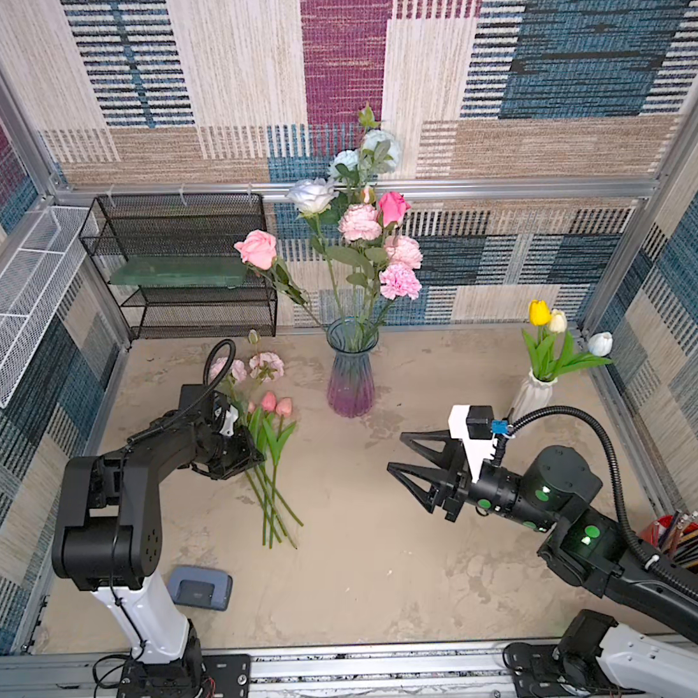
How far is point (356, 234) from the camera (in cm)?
80.1
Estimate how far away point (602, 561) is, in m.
0.526
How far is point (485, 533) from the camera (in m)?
0.905
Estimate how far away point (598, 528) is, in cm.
55.6
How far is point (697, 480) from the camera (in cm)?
90.9
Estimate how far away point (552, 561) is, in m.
0.554
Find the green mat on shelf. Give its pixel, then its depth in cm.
(147, 270), 99.5 cm
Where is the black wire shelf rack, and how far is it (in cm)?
(175, 261), 108.9 cm
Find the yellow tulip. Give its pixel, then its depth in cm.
(539, 314), 83.3 cm
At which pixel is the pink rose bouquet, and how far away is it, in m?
(356, 262), 0.872 m
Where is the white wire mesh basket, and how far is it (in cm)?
(41, 261), 88.2 cm
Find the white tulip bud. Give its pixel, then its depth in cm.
(601, 343), 78.3 cm
